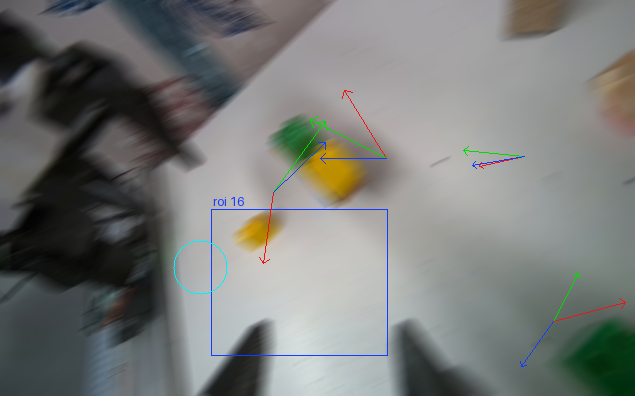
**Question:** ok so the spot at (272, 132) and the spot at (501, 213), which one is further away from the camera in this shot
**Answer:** the spot at (272, 132)

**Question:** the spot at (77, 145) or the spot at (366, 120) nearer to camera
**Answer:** the spot at (77, 145)

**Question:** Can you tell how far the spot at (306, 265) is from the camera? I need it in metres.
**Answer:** 0.268m

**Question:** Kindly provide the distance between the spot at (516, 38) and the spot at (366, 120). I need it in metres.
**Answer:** 0.191m

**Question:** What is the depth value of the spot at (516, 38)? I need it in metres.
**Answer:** 0.273m

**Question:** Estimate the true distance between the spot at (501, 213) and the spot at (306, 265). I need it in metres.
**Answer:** 0.188m

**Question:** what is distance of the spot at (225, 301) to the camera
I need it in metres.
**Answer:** 0.299m

